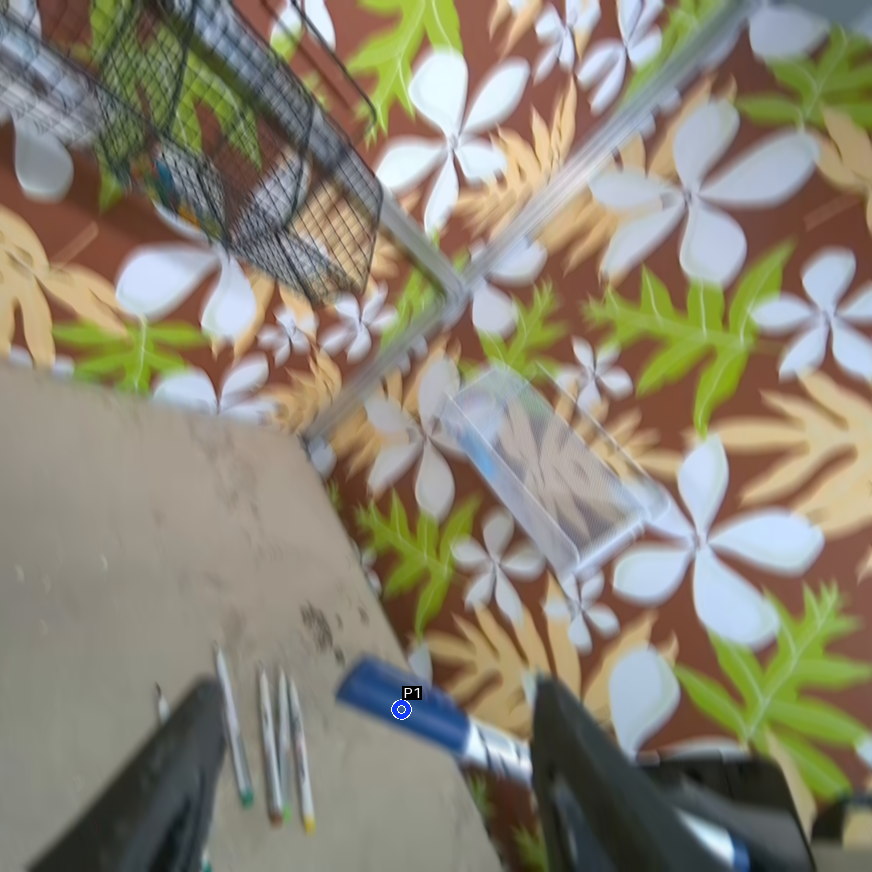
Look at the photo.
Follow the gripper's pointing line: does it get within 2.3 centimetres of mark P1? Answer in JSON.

{"result": false}

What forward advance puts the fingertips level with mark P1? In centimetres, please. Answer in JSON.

{"result_cm": 3.4}

